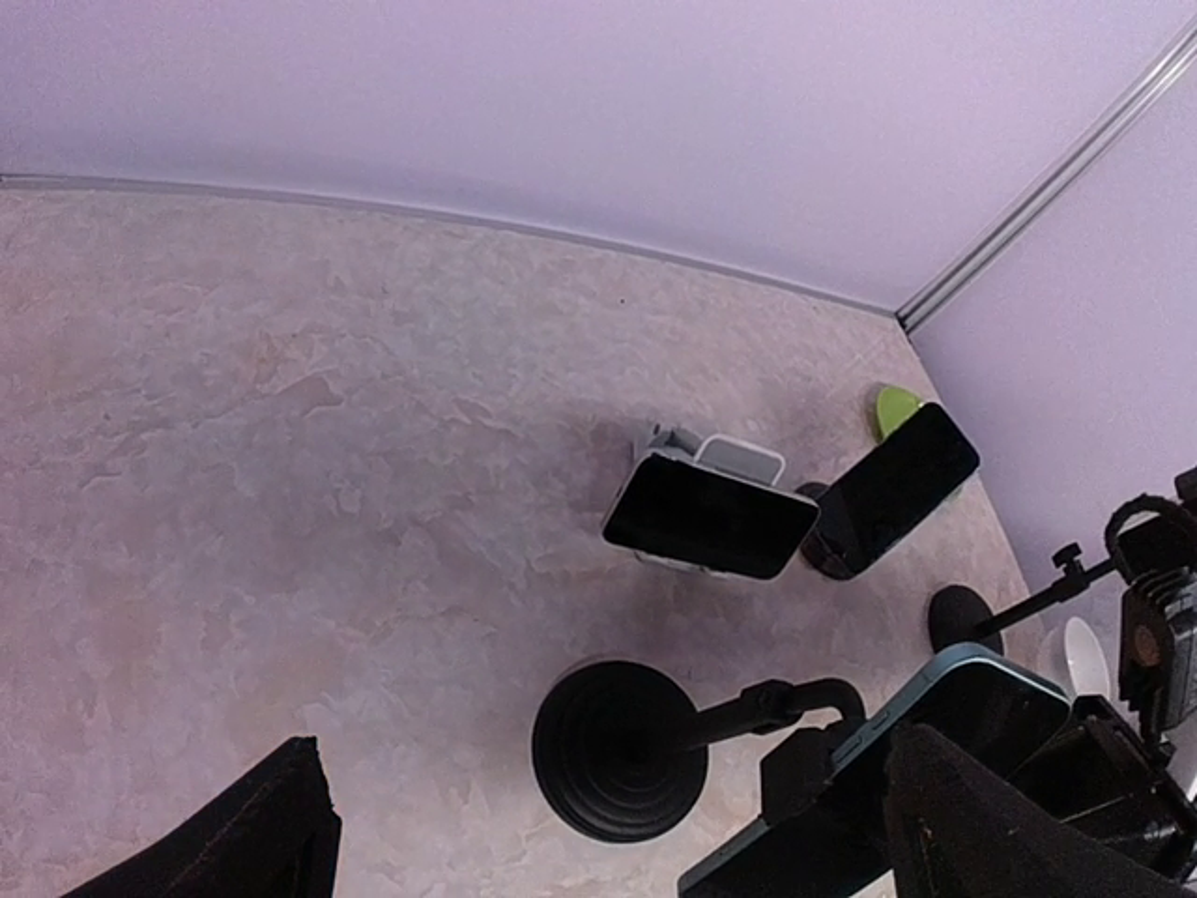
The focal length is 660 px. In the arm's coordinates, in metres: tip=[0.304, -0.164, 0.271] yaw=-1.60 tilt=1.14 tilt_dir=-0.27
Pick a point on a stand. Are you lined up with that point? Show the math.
Stand: at (621, 739)
Going straight down, the gripper lands at: (369, 828)
Offset right in the picture ≈ 0.139 m
Offset up in the picture ≈ 0.062 m
Picture right, in the arm's axes = (cos(yaw), sin(yaw)) = (cos(-1.60), sin(-1.60)) = (-0.029, -1.000)
Picture up, in the arm's axes = (-sin(yaw), cos(yaw)) = (1.000, -0.029)
Move = offset right × picture right + offset up × picture up = 0.139 × (-0.029, -1.000) + 0.062 × (1.000, -0.029) = (0.058, -0.141) m
Target = tip + move = (0.304, -0.164) + (0.058, -0.141) = (0.362, -0.305) m
Length of the move = √(0.058² + (-0.141)²) = 0.152 m
Lined up (within 0.02 m)? 0.152 ≥ 0.02, so no
